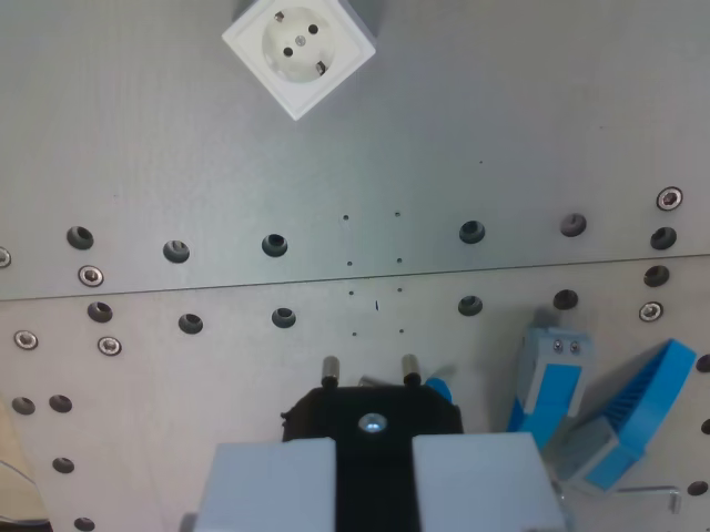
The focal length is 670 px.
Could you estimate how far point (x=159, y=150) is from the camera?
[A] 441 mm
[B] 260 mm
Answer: [A]
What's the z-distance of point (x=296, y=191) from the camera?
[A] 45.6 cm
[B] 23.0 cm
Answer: [A]
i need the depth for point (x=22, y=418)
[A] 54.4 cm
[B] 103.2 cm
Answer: [A]
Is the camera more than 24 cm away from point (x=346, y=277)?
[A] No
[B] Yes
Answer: [B]
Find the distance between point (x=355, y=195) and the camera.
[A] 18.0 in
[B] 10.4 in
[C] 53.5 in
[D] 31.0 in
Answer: [A]
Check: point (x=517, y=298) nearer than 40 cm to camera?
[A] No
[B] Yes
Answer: [A]
